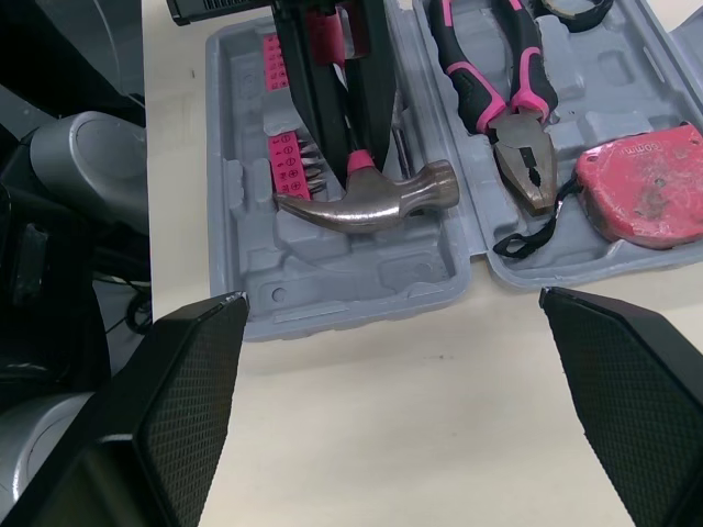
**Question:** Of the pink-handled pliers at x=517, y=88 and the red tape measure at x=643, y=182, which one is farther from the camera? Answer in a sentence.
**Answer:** Measured from the camera, the farther of the red tape measure at x=643, y=182 and the pink-handled pliers at x=517, y=88 is the pink-handled pliers.

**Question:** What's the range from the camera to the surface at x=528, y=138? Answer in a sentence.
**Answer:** As far as I can tell, the surface at x=528, y=138 is 21.1 centimeters from the camera.

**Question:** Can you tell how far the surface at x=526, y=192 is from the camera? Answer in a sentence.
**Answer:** The surface at x=526, y=192 is at a depth of 20.1 centimeters.

